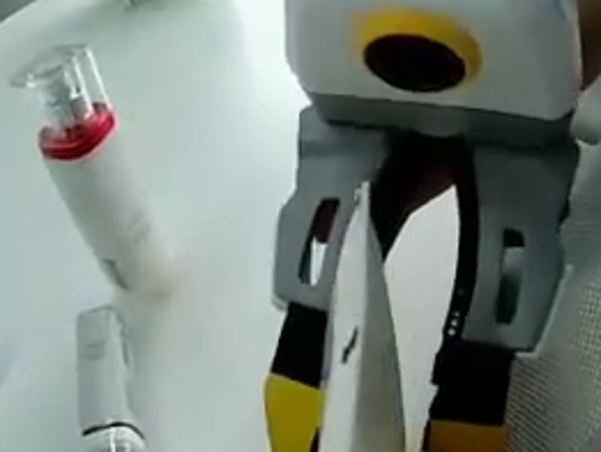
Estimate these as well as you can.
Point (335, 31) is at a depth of 102 mm.
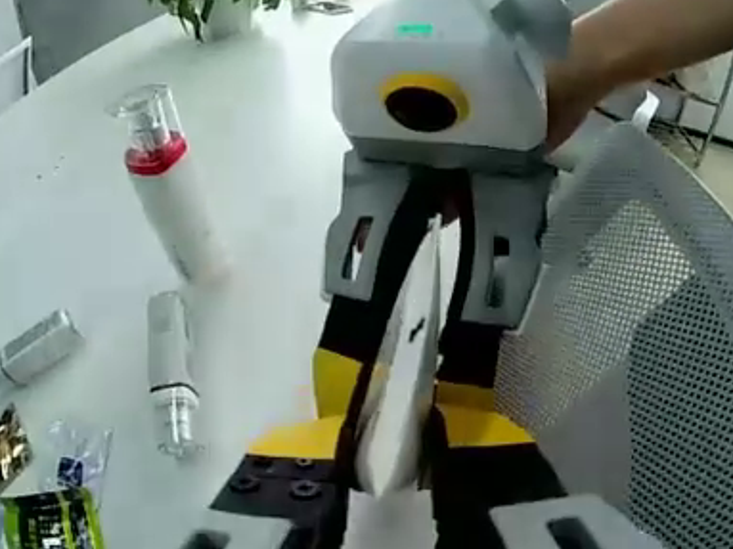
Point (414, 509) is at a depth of 213 mm.
